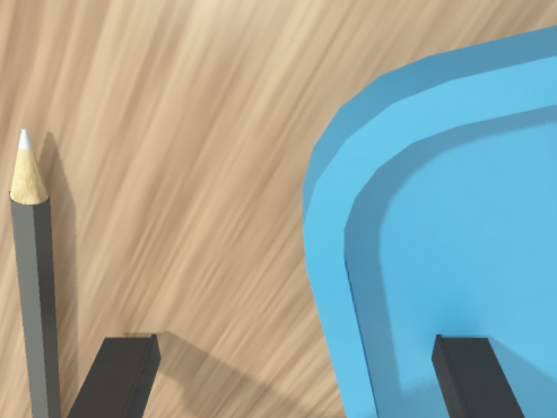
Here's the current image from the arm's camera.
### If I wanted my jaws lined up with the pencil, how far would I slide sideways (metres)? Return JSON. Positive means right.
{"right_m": -0.061}

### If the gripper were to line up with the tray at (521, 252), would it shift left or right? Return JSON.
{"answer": "right"}

